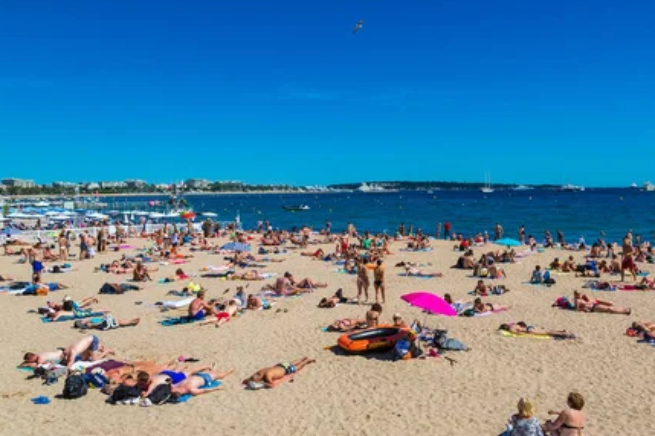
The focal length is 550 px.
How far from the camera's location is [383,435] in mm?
6958

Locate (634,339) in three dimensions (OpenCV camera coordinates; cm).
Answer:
(613, 243, 1068)

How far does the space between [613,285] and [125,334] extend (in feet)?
44.6

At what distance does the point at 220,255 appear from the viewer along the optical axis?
1021 inches

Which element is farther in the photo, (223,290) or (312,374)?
(223,290)

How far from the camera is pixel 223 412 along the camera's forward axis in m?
7.74

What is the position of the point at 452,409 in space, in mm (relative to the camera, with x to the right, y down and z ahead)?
(1753, 2673, 7663)

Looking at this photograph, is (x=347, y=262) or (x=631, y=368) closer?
(x=631, y=368)

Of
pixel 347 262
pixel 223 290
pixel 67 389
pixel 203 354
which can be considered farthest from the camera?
pixel 347 262

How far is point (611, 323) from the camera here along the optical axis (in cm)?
1191

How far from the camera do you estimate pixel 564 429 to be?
6388 mm

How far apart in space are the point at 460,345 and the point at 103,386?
19.8 ft

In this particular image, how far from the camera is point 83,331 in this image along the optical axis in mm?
12176

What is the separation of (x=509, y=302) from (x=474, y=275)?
472 cm

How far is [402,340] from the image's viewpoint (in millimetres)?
9869

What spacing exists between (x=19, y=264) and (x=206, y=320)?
1418 cm

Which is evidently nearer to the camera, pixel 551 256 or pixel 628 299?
pixel 628 299

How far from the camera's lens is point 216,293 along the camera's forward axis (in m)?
16.7

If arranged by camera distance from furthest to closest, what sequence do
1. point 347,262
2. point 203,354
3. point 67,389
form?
point 347,262 → point 203,354 → point 67,389

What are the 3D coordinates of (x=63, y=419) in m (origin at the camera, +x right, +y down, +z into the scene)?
(-3.47, 2.67, 7.61)

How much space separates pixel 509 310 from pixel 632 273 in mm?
7122

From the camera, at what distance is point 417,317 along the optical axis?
13254mm

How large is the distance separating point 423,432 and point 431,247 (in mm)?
22013
